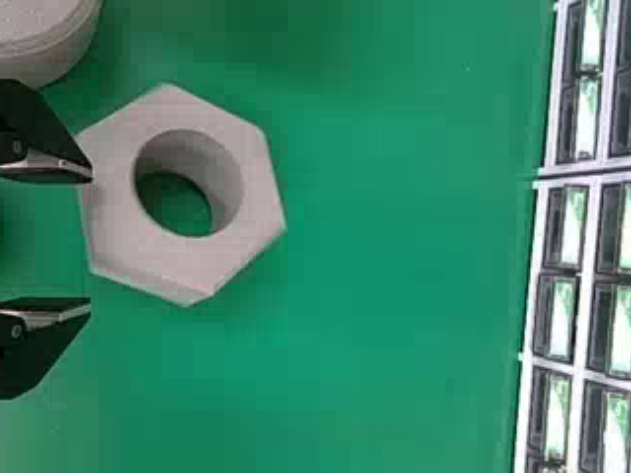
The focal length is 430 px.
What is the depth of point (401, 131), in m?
0.320
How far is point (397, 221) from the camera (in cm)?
32.0
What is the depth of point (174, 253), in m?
0.190
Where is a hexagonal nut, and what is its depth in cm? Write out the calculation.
Position in the image: (170, 135)
Opposite edges: (153, 92), (200, 299)
Size in pixels = sqrt((200 - 153)^2 + (299 - 92)^2) = 212 px
True size ≈ 9.9 cm
Depth = focal length * true size / size in pixels = 430 * 9.9 / 212 = 20.1 cm
